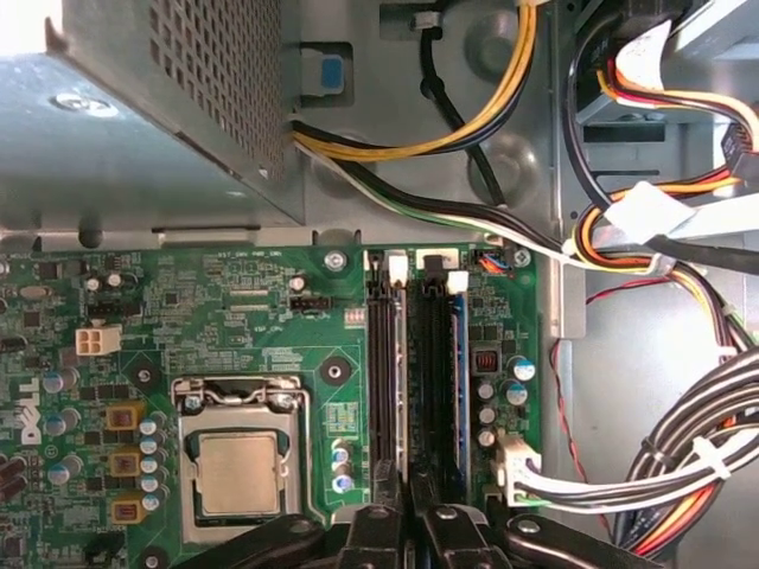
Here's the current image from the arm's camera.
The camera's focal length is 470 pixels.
What's the minimum gripper opening that fits around the square silver processor near (x=238, y=462)? Answer in cm. Roughly is fine.
I'd put it at 3 cm.
The square silver processor near (x=238, y=462) and the green main board near (x=196, y=326): distance? Answer in cm. Roughly is fine.
Around 6 cm, point to point.
